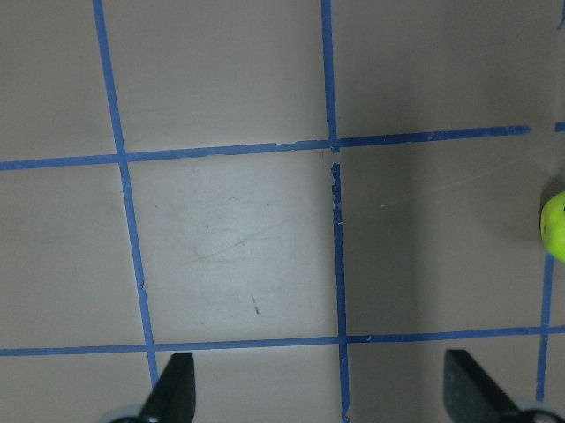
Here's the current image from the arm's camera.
(1) What's the range from the camera to pixel <53, 74>? In centimetres, please. A rough figure will do. Spell it out.
Solution: forty-four centimetres
(2) Looking at this photo, what's the depth of pixel <215, 279>? In centimetres, please. A rough figure will do. Spell it out.
Solution: forty-nine centimetres
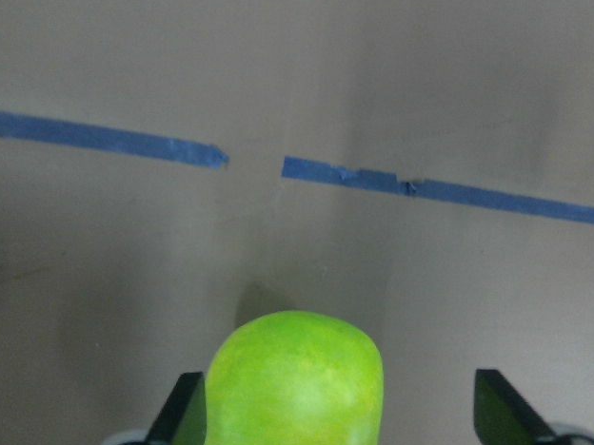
(3) What's the range from the camera to pixel <173, 414>? In centimetres, please. A rough figure will do. Spell it out.
Solution: twelve centimetres
(4) Looking at this photo, what's the depth of pixel <494, 429>? In centimetres, please. A rough figure will do. Spell it out.
Solution: thirteen centimetres
